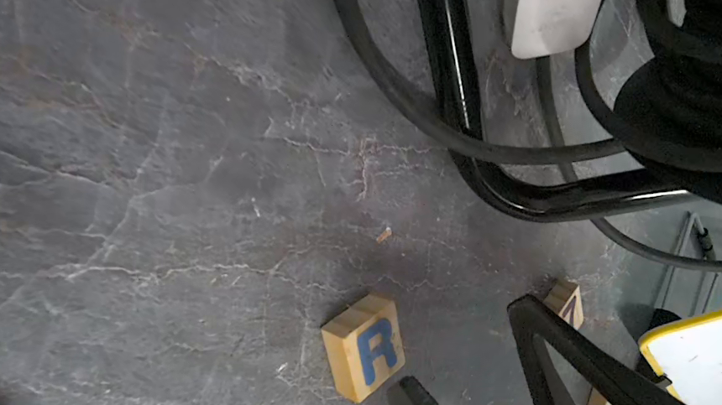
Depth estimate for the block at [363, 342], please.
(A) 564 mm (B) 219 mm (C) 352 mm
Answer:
B
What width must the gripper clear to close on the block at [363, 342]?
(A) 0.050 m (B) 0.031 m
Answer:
B
